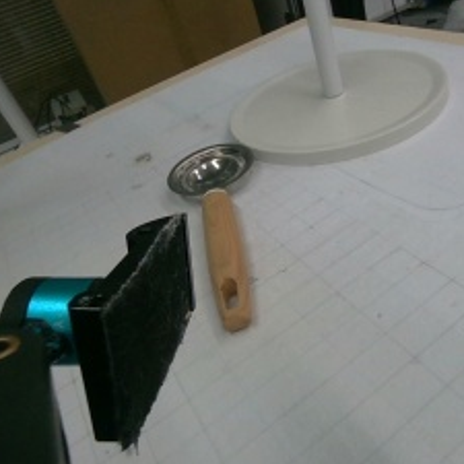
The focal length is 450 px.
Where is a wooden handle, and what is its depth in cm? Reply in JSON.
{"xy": [227, 267], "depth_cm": 26.3}
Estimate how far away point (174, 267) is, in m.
0.093
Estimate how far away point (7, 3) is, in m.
1.852
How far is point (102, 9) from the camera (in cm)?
169.4
